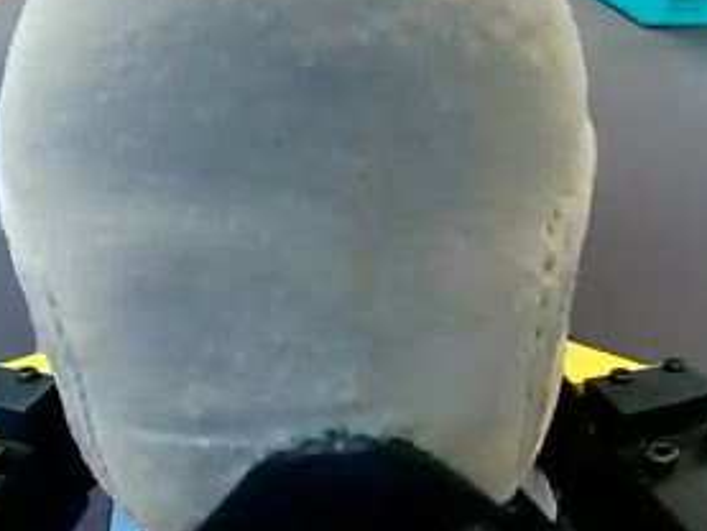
(1) How far is the surface at [100, 108] from where the picture was taken (cm)? Just the number.
Solution: 4.8
(2) More than 10 centimetres between the camera and the surface at [279, 271]? Write 1 for yes and 0 for no.
Solution: 0
(3) Estimate the distance from the camera to the surface at [654, 248]. (in cm) Just the number.
Solution: 16.5
(4) Which is the far one, the surface at [631, 371] or the surface at [682, 52]?
Solution: surface at [682, 52]
(5) Give me the depth of the surface at [256, 218]. (in cm) Just the number.
Solution: 5.1
(6) Is the surface at [335, 276] nearer than 3 centimetres to the camera or not? Write 1 for yes and 0 for no.
Solution: 0
